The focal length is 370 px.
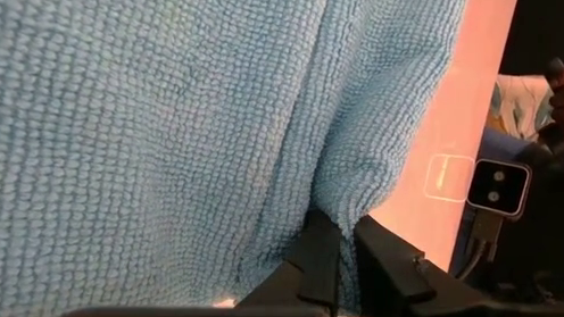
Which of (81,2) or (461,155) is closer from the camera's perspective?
(81,2)

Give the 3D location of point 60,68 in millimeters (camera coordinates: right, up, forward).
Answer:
(-40, 16, 69)

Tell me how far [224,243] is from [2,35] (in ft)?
0.222

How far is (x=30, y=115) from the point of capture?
0.068 metres

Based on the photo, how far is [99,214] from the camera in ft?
0.260

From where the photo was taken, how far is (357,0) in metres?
0.109

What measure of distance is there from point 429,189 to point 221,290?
18.0cm

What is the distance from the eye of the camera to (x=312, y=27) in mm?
102

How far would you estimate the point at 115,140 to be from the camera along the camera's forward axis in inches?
3.10

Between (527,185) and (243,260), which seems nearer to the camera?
(243,260)

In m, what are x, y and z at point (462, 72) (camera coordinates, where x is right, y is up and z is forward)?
(0.127, 0.061, 0.253)

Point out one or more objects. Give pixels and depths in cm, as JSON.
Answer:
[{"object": "towel", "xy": [331, 205], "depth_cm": 10.2}]

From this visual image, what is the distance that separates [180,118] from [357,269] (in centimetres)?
5.6

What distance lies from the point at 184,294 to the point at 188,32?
6.8 centimetres

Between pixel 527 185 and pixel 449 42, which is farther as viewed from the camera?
pixel 527 185

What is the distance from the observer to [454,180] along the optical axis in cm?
28.1

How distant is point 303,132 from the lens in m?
0.108

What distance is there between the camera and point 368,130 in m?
0.104
